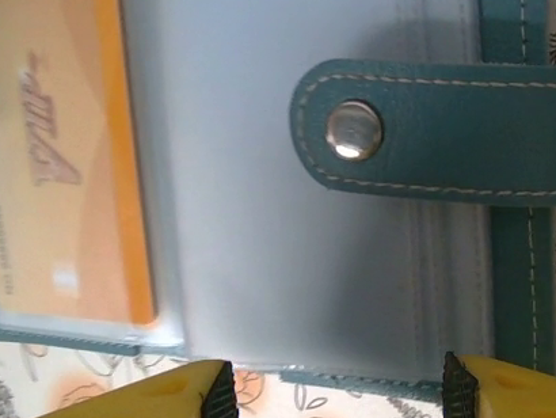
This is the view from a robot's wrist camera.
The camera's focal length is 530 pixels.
To set a cup down as far from the yellow-tan card at pixel (35, 34) as possible, which side of the image should it go on, left or right? right
When packing items in order from the camera's right side to its left side, would the gripper be packed before the yellow-tan card at pixel (35, 34)? yes
